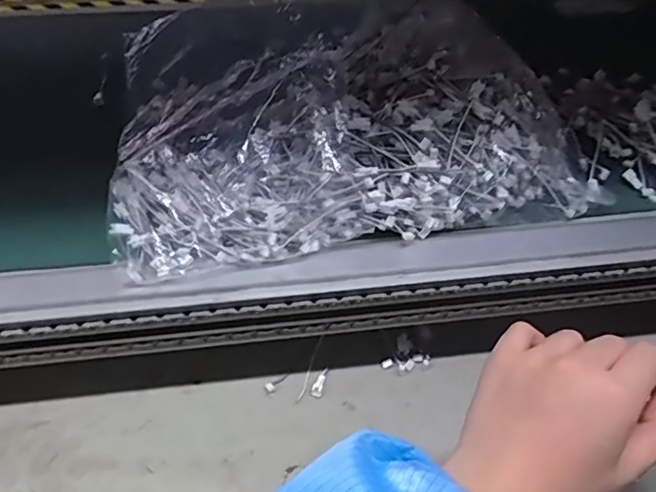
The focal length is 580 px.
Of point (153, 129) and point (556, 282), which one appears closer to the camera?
point (556, 282)

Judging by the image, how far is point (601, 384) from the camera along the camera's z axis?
27.5 cm

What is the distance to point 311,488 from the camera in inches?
9.90

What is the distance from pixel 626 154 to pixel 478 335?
0.205 meters

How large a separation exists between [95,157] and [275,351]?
23.5 cm

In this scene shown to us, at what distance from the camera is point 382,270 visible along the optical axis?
445 mm

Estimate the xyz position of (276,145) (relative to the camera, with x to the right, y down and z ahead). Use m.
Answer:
(-0.042, -0.082, 0.472)

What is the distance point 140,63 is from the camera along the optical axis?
22.81 inches

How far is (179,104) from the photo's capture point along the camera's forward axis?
1.834ft

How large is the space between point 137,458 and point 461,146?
357 mm

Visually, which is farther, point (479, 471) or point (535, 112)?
point (535, 112)

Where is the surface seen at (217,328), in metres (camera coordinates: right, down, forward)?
(-0.085, 0.064, 0.442)

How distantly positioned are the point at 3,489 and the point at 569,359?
41.8cm

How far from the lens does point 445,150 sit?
1.510ft

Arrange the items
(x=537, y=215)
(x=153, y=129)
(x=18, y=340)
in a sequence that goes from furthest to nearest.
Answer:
1. (x=153, y=129)
2. (x=537, y=215)
3. (x=18, y=340)

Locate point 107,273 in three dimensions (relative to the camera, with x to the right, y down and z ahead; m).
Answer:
(-0.165, 0.021, 0.433)

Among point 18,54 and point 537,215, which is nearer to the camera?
point 537,215

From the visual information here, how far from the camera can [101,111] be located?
57.4 cm

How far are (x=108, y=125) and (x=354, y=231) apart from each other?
10.83 inches

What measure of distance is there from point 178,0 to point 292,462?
5.929 ft

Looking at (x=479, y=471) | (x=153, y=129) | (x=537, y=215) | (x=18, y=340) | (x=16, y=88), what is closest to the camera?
(x=479, y=471)

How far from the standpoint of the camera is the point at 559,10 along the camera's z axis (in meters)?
0.672

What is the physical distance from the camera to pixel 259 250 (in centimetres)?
43.7
